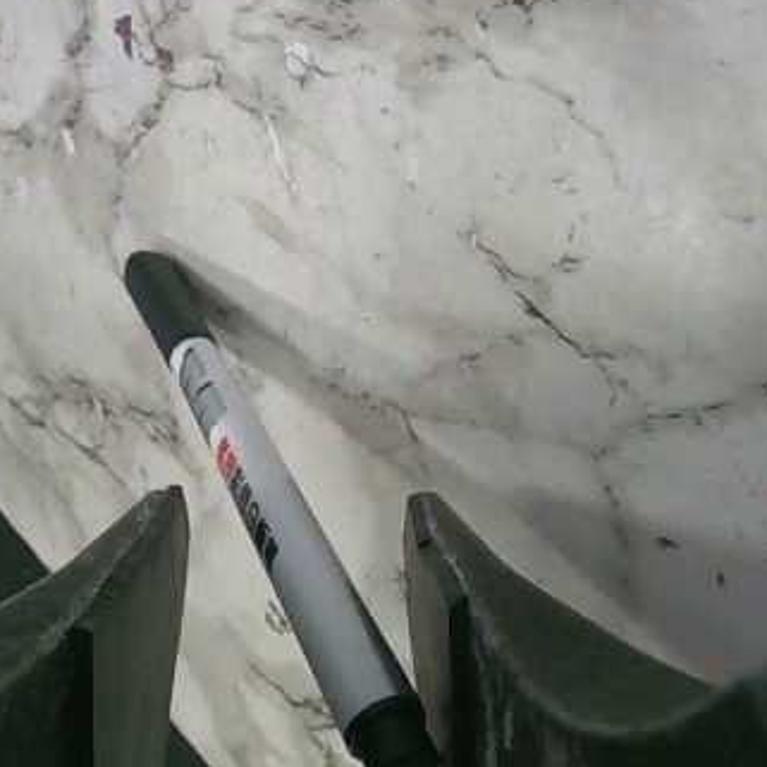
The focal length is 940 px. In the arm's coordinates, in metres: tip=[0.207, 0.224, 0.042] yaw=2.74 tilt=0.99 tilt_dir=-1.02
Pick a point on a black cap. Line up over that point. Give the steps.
Black cap: at (388, 739)
Spot straight below the gripper: (293, 516)
Error right in the picture ~ 0.037 m
Error up in the picture ~ -0.011 m
Picture right, in the arm's axes = (cos(yaw), sin(yaw)) = (cos(2.74), sin(2.74)) = (-0.920, 0.391)
Picture up, in the arm's axes = (-sin(yaw), cos(yaw)) = (-0.391, -0.920)
Move = error right * picture right + error up * picture up = 0.037 * (-0.920, 0.391) + (-0.011) * (-0.391, -0.920) = (-0.030, 0.025) m
Target = tip + move = (0.207, 0.224) + (-0.030, 0.025) = (0.177, 0.249) m
Length of the move = sqrt((-0.030)**2 + 0.025**2) = 0.039 m
Already lined up (within 0.02 m)? 0.039 >= 0.02, so no
